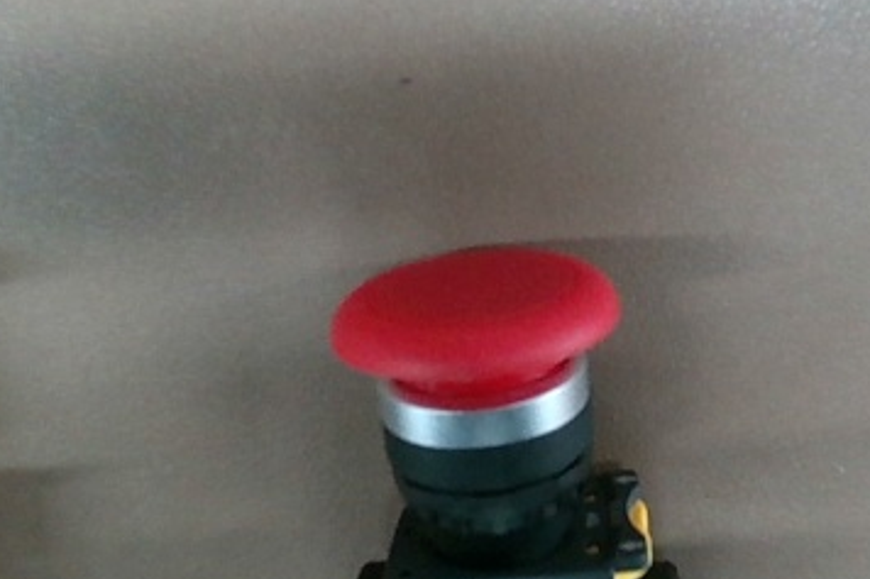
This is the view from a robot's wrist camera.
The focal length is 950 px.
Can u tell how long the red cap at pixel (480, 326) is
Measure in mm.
around 39 mm
